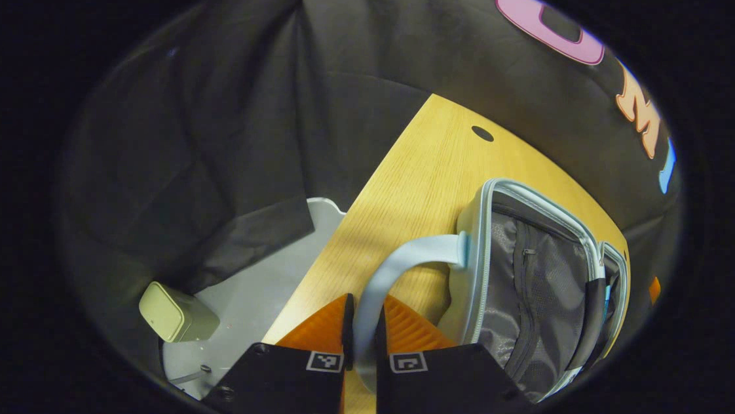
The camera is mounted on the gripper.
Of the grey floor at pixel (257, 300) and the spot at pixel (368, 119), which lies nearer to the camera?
spot at pixel (368, 119)

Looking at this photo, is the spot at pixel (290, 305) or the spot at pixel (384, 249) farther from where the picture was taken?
spot at pixel (384, 249)

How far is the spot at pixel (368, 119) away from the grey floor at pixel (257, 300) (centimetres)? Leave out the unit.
88

